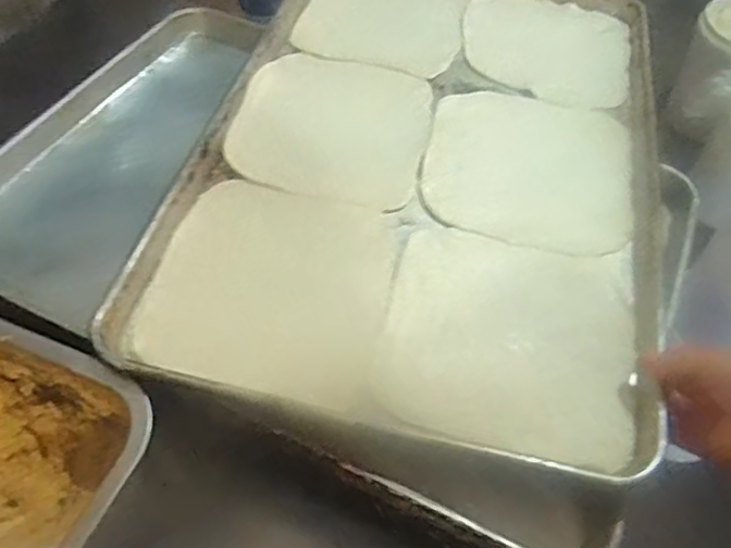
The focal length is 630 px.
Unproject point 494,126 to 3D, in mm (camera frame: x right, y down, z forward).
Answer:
(124, -141, 594)

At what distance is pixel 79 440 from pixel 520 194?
40.7 centimetres

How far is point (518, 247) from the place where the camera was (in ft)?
1.722

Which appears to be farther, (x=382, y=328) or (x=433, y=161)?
(x=433, y=161)

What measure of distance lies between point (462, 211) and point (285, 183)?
0.159 meters

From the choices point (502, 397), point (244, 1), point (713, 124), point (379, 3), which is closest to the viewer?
point (502, 397)

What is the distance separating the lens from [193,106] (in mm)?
718

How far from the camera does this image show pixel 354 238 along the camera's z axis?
0.532 m

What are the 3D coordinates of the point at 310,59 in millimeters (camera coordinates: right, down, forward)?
(-58, -230, 671)

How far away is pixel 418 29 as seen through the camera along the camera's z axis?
69.5 centimetres

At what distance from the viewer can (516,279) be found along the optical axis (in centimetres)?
50.5

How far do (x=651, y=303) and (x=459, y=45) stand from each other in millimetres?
358

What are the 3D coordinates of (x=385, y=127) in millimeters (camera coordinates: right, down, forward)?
(20, -142, 607)

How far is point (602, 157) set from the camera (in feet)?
1.906

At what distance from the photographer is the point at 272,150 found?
1.915ft

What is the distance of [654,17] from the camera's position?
1.997 m

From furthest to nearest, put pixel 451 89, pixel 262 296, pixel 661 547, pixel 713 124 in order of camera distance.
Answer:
pixel 713 124 → pixel 661 547 → pixel 451 89 → pixel 262 296

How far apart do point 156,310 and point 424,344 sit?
0.204m

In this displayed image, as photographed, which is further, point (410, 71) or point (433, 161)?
point (410, 71)

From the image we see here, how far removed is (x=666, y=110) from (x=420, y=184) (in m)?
1.363

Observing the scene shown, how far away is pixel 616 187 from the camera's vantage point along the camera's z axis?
0.566 m

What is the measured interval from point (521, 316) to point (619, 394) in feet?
0.296

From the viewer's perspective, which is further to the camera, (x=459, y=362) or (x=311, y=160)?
(x=311, y=160)
